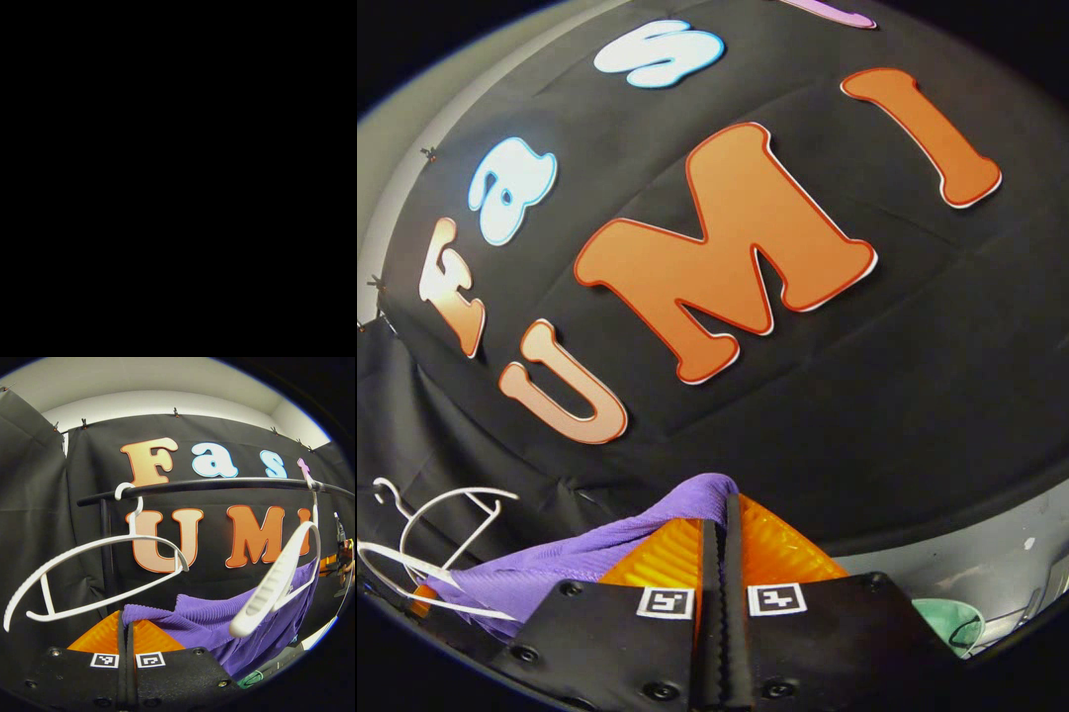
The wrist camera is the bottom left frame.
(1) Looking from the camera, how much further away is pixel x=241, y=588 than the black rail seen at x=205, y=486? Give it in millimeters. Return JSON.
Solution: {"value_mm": 493}
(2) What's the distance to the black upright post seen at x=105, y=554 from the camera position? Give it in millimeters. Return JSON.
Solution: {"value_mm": 230}
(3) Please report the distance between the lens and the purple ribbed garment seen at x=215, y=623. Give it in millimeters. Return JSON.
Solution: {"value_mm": 165}
